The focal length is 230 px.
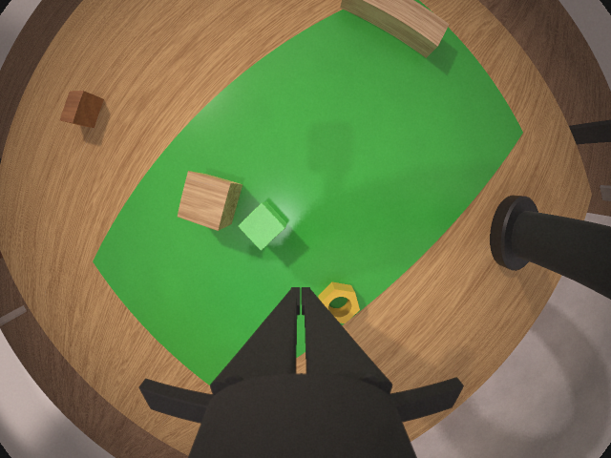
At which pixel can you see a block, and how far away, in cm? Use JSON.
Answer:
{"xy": [263, 225], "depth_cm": 17.1}

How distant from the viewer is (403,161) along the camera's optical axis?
191 millimetres

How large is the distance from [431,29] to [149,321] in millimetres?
437

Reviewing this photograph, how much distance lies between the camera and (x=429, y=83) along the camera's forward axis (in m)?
0.179

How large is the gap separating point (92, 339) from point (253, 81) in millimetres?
415

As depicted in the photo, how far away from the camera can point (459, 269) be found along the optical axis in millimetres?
212

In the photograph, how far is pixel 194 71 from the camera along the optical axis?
0.571 feet

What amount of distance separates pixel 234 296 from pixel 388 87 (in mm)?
246

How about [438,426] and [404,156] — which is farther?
[438,426]

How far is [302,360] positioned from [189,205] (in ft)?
0.626

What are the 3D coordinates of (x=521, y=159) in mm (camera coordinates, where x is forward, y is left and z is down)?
(194, -274, -88)

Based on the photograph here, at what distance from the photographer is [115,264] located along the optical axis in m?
0.200

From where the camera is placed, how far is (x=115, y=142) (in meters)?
0.181

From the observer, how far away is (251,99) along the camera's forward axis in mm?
180

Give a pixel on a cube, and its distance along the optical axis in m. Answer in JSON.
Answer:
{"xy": [209, 200], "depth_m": 0.158}

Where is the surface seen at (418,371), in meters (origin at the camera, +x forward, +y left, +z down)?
(0.233, -0.144, 0.182)

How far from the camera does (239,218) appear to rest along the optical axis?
0.196 metres

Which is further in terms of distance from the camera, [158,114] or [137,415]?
[137,415]

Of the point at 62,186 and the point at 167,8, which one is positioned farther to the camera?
the point at 62,186

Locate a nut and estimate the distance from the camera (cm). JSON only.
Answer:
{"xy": [347, 307], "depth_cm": 20.2}
